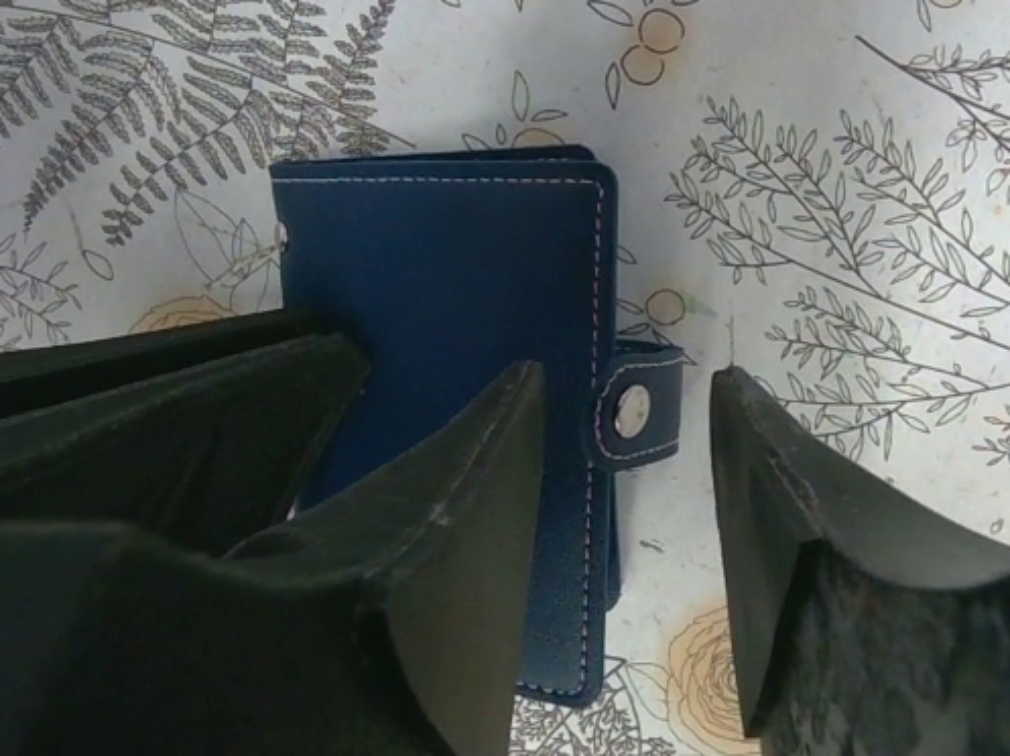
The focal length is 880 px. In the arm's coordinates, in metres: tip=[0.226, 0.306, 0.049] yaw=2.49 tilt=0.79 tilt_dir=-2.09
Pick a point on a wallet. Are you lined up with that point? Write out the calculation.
Wallet: at (452, 246)
Spot straight below the gripper: (639, 365)
Gap right in the image ≈ -0.037 m
Gap up in the image ≈ 0.022 m
Image right, in the arm's axes = (cos(yaw), sin(yaw)) = (cos(2.49), sin(2.49)) = (-0.795, 0.606)
Image up, in the arm's axes = (-sin(yaw), cos(yaw)) = (-0.606, -0.795)
Move = gap right × image right + gap up × image up = -0.037 × (-0.795, 0.606) + 0.022 × (-0.606, -0.795) = (0.016, -0.040) m
Goal = tip + move = (0.226, 0.306) + (0.016, -0.040) = (0.242, 0.266) m
Distance to move = √(0.016² + (-0.040)²) = 0.043 m
Lined up (within 0.02 m)? 0.043 ≥ 0.02, so no
